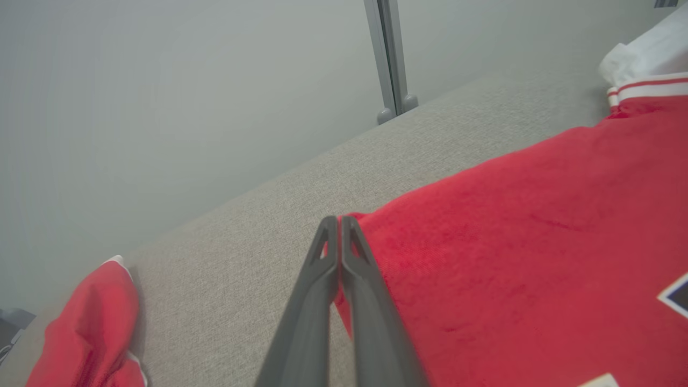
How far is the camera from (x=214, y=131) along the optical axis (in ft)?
1.612

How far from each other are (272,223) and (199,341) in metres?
0.108

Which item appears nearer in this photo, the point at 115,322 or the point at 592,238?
the point at 592,238

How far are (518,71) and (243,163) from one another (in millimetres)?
492

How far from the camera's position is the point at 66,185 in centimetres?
43.7

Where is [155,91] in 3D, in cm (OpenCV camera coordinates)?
(-31.3, -18.3, 42.3)

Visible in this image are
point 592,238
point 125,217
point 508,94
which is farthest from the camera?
point 125,217

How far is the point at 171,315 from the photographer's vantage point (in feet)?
0.653

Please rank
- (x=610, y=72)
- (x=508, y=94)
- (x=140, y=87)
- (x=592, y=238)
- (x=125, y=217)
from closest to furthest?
(x=592, y=238) < (x=610, y=72) < (x=508, y=94) < (x=140, y=87) < (x=125, y=217)

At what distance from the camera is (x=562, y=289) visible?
0.421ft

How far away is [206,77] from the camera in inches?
17.39

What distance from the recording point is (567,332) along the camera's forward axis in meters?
0.116

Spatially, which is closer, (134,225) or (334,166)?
(334,166)

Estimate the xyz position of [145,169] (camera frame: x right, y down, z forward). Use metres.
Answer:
(-0.369, -0.062, 0.477)

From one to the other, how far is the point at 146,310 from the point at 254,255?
10.2 cm

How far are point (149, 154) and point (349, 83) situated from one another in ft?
1.328

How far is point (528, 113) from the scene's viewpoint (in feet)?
0.804

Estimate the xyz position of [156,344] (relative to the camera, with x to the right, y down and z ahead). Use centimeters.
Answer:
(-13.6, 10.3, 18.4)

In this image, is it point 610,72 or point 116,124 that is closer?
point 610,72

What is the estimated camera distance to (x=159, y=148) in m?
0.469

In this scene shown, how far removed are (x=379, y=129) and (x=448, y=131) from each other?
0.301 ft

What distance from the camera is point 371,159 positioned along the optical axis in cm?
27.4

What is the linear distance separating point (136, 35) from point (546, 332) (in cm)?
57.2
